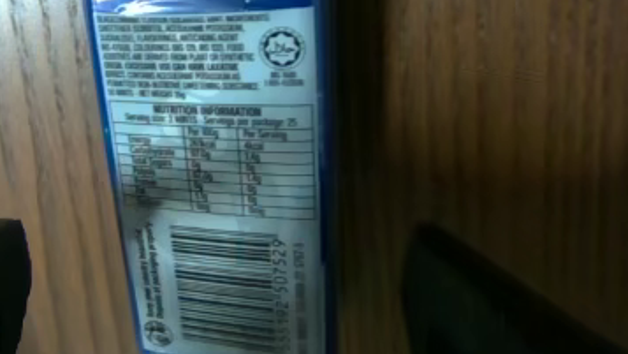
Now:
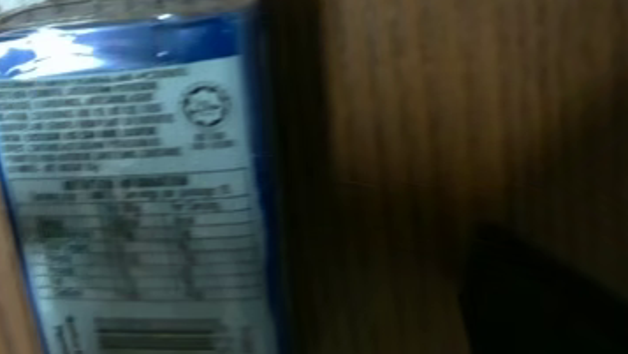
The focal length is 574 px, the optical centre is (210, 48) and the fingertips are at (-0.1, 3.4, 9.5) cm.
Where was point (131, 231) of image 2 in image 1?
[207, 152]
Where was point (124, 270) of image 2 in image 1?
[198, 185]
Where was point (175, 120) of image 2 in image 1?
[254, 59]
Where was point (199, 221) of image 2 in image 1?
[267, 147]
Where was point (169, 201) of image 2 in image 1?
[243, 129]
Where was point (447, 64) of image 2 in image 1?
[500, 32]
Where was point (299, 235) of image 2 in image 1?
[351, 177]
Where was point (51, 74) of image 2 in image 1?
[153, 12]
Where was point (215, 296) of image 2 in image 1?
[274, 215]
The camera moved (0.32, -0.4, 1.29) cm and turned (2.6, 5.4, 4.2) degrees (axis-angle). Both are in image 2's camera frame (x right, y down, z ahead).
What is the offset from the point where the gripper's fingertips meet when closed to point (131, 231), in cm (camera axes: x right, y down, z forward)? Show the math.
In image 1: (207, 152)
Lens distortion: small
Corrected for the turn = (207, 152) rotated by (-2.6, -5.4, -4.2) degrees = (161, 182)
Parallax in y = 182 − 231 = -49 px
Pixels from centre = 182 − 48 = 134 px
Depth = (focal length × move down − pixels from centre × move ahead) ÷ parallax = (574 × (-0.4) − 134 × 1.29) ÷ (-49) = (-229.6 − 172.86) ÷ (-49) = -402.46 ÷ (-49) = 8.2 cm
Right of the camera = (x − centre x) × depth ÷ focal length = (131 − 210) × 8.2 ÷ 574 = -1.1 cm
Down from the camera = (y − centre y) × depth ÷ focal length = (231 − 48) × 8.2 ÷ 574 = 2.6 cm
Offset = (right, down, depth) − fingertips = (-1.1, 2.6, 8.2) − (-0.1, 3.4, 9.5) = (-1.0, -0.8, -1.3) cm
Is that point where the fingertips would close? maybe
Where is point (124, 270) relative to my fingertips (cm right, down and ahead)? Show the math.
In image 1: (198, 185)
Lens distortion: small
Corrected for the turn = (198, 185) rotated by (-2.6, -5.4, -4.2) degrees = (154, 216)
Parallax in y = 216 − 270 = -54 px
Pixels from centre = 216 − 48 = 168 px
Depth = (focal length × move down − pixels from centre × move ahead) ÷ parallax = (574 × (-0.4) − 168 × 1.29) ÷ (-54) = (-229.6 − 216.72) ÷ (-54) = -446.32 ÷ (-54) = 8.3 cm
Right of the camera = (x − centre x) × depth ÷ focal length = (124 − 210) × 8.3 ÷ 574 = -1.2 cm
Down from the camera = (y − centre y) × depth ÷ focal length = (270 − 48) × 8.3 ÷ 574 = 3.2 cm
Offset = (right, down, depth) − fingertips = (-1.2, 3.2, 8.3) − (-0.1, 3.4, 9.5) = (-1.1, -0.2, -1.2) cm
Is that point where the fingertips would close? yes
